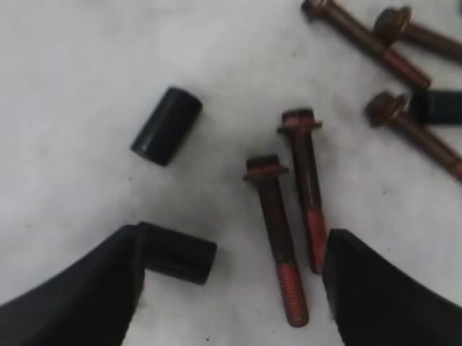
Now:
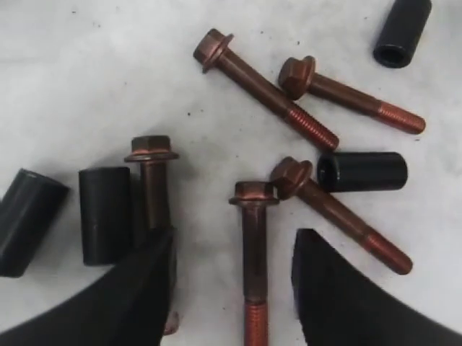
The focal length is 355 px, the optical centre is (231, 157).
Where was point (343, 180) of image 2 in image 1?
[438, 112]
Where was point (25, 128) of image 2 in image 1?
[170, 64]
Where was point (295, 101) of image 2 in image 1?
[390, 47]
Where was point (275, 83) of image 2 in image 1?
[371, 30]
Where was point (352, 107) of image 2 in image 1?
[444, 51]
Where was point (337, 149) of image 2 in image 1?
[430, 89]
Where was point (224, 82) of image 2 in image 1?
[325, 30]
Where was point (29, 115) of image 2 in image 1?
[173, 54]
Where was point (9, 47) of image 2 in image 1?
out of view
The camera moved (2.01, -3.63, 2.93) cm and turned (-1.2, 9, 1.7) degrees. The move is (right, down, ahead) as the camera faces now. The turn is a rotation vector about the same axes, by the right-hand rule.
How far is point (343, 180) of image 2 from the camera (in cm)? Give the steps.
In image 1: (438, 112)
Lens distortion: small
Without the rotation = (438, 112) rotated by (1.2, -9, -1.7) degrees = (368, 103)
Shift in y = 103 − 180 = -77 px
Pixels from centre = 103 − 157 = -54 px
Depth = (focal length × move down − pixels from centre × move ahead) ÷ shift = (355 × (-3.63) − (-54) × 2.93) ÷ (-77) = (-1288.65 − (-158.22)) ÷ (-77) = -1130.43 ÷ (-77) = 14.7 cm
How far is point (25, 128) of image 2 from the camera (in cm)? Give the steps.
In image 1: (170, 64)
Lens distortion: small
Without the rotation = (170, 64) rotated by (1.2, -9, -1.7) degrees = (107, 55)
Shift in x = 107 − 25 = 82 px
Pixels from centre = 107 − 231 = -124 px
Depth = (focal length × move right − pixels from centre × move ahead) ÷ shift = (355 × 2.01 − (-124) × 2.93) ÷ 82 = (713.55 − (-363.32)) ÷ 82 = 1076.87 ÷ 82 = 13.1 cm
